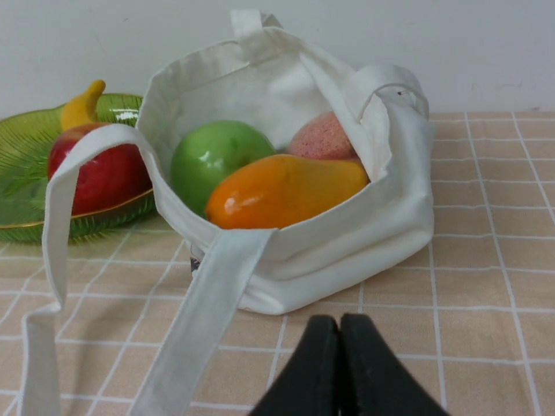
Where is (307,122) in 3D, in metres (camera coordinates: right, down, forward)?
(0.026, -0.075, 0.456)

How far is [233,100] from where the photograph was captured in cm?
45.5

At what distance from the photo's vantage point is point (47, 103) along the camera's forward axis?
0.661 meters

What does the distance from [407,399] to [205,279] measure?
176 millimetres

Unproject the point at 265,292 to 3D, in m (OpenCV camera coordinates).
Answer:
(-0.007, 0.051, 0.316)

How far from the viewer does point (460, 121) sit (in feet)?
1.827

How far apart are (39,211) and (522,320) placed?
0.408 m

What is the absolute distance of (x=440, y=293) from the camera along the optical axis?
13.58 inches

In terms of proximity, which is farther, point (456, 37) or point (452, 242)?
point (456, 37)

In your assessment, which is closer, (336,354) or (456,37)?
(336,354)

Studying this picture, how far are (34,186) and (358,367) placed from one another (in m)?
0.509

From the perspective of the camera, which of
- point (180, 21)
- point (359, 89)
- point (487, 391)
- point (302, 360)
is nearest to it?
point (302, 360)

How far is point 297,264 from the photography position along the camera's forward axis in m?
0.309

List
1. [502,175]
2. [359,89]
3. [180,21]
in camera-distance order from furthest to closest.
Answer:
[180,21] > [502,175] > [359,89]

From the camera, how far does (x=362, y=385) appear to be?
0.083m

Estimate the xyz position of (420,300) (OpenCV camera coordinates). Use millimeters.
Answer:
(95, 62, 341)

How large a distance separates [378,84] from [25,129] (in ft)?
1.291

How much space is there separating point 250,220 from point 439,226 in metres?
0.166

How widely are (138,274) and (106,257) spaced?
0.038 metres

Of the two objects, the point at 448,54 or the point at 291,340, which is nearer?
the point at 291,340

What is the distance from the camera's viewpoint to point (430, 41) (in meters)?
0.530

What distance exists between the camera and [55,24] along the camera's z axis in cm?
58.9

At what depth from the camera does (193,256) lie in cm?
38.1
